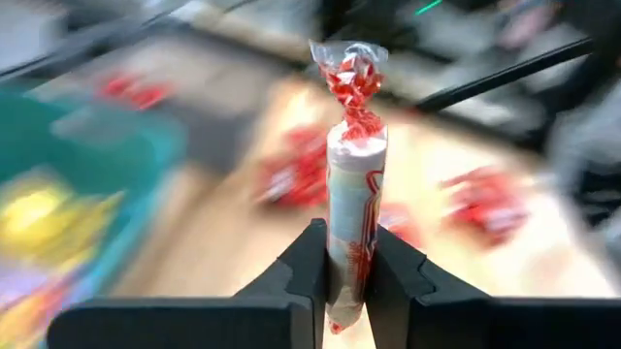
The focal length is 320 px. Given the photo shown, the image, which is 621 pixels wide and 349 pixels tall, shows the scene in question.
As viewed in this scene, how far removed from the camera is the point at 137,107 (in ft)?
1.134

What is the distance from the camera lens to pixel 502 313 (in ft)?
0.116

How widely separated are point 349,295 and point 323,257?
0.048 ft

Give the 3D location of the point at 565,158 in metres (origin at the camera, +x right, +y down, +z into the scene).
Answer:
(0.420, -0.032, 0.519)

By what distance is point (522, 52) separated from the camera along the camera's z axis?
1.742 feet

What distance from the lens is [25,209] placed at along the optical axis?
0.682 feet

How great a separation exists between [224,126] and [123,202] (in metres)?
0.165

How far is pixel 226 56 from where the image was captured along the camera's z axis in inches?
21.40

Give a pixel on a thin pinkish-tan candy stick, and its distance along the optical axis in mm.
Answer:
[356, 174], 68 mm

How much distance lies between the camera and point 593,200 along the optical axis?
60.9cm

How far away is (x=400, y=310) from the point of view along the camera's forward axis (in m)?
0.065

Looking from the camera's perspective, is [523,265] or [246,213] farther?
[523,265]

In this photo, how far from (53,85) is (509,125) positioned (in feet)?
2.472

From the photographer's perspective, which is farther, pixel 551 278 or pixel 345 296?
pixel 551 278

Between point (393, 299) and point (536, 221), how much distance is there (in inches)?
18.66

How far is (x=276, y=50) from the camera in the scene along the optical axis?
2.034 ft

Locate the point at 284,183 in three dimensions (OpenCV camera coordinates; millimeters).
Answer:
(-31, 7, 346)

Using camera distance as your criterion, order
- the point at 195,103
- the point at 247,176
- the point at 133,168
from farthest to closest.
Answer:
the point at 195,103
the point at 247,176
the point at 133,168
